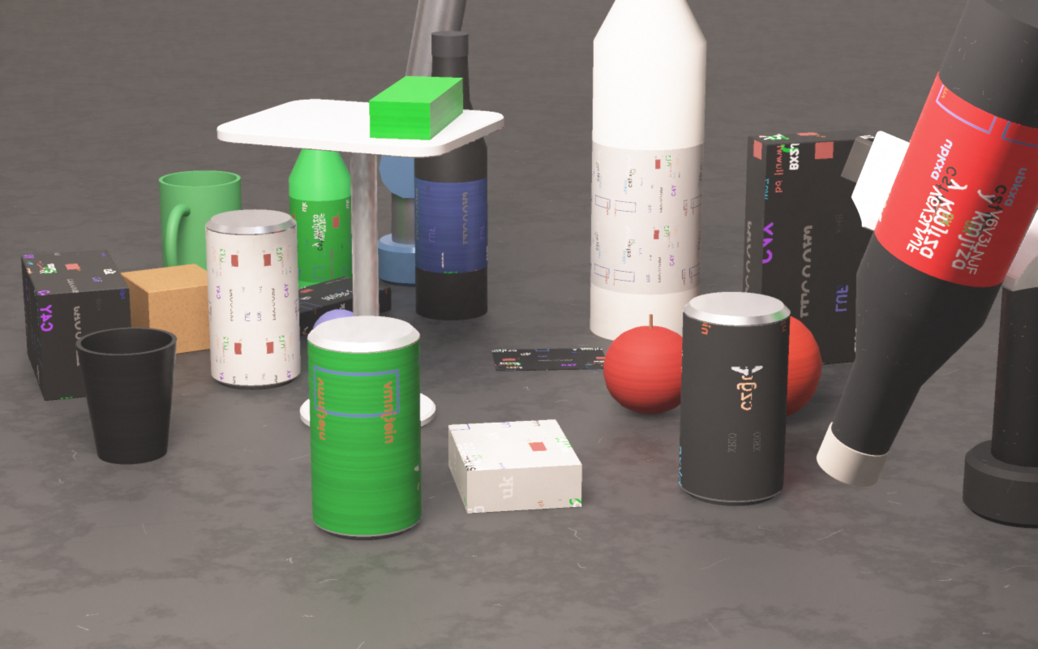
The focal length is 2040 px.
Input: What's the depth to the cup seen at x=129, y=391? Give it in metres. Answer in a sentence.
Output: The depth is 1.3 metres.
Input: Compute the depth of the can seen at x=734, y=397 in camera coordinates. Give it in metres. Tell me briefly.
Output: About 1.2 metres.
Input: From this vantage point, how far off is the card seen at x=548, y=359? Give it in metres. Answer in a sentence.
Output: I'd estimate 1.6 metres.
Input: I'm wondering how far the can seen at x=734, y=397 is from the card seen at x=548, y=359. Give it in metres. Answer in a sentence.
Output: It's about 0.3 metres.
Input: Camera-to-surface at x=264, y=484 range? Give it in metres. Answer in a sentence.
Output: It's 1.3 metres away.
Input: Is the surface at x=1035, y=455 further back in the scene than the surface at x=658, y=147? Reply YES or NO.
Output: NO
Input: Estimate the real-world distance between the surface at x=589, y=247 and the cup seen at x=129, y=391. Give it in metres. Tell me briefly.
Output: About 0.7 metres apart.
